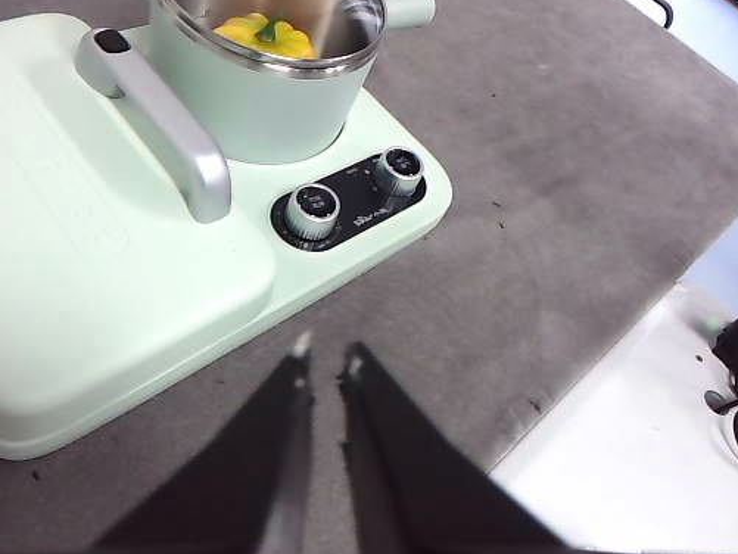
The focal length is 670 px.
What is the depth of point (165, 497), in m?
0.08
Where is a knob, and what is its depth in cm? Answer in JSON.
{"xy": [313, 208], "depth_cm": 43.0}
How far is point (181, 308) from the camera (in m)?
0.34
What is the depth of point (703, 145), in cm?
74.8
